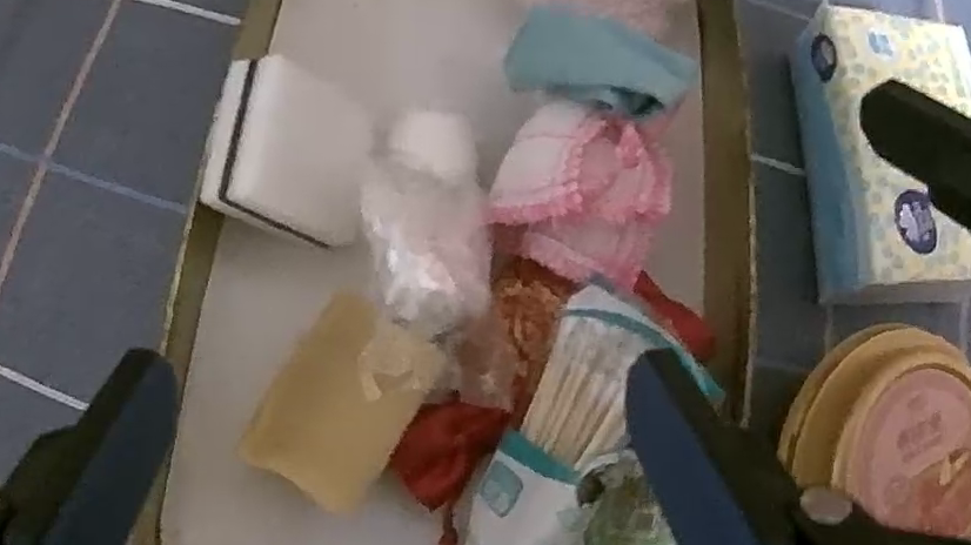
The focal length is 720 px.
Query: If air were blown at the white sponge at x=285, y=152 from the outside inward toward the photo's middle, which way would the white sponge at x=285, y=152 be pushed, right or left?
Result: right
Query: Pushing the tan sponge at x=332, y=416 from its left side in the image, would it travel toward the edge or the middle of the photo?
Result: the middle
